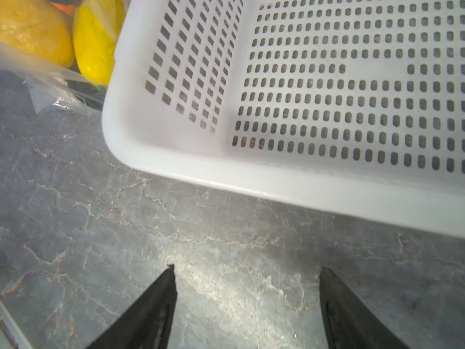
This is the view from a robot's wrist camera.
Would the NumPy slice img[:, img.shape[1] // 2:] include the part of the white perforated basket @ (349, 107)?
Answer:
yes
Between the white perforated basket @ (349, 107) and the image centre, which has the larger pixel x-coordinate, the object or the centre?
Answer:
the object
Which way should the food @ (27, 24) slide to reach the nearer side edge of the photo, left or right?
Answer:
left
